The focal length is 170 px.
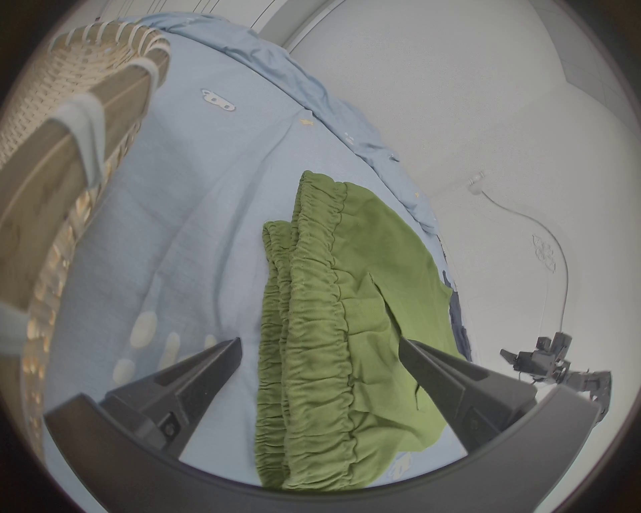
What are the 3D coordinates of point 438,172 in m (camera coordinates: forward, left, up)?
(1.275, -1.056, 0.755)

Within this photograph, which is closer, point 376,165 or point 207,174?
point 207,174

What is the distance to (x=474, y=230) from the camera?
835mm

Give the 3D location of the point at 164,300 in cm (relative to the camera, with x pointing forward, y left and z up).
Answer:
(5.8, 6.8, -1.9)

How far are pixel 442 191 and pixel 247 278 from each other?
1.540 m

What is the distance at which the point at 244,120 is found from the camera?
0.157 m

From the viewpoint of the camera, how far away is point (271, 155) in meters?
0.162

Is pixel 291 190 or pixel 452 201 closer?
pixel 291 190

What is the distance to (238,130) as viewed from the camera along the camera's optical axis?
14.3 centimetres

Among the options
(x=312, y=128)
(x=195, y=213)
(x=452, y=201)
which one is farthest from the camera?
(x=452, y=201)

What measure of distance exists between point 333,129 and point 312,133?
6.00 inches

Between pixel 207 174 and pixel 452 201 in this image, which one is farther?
pixel 452 201

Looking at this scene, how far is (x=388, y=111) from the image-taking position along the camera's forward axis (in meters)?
1.065

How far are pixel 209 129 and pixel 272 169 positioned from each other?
7.1cm

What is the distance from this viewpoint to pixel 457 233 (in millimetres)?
925

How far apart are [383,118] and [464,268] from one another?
1.264m

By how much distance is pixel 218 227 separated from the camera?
0.304 feet

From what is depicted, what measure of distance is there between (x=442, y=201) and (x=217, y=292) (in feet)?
4.802

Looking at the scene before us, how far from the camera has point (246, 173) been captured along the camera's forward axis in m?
0.127

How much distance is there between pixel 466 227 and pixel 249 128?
124.1 centimetres

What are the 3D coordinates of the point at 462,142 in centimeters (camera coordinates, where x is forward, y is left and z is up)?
(113.2, -131.5, 106.5)

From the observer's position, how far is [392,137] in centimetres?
123.8

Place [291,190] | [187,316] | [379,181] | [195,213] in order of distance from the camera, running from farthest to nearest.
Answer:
[379,181] → [291,190] → [195,213] → [187,316]
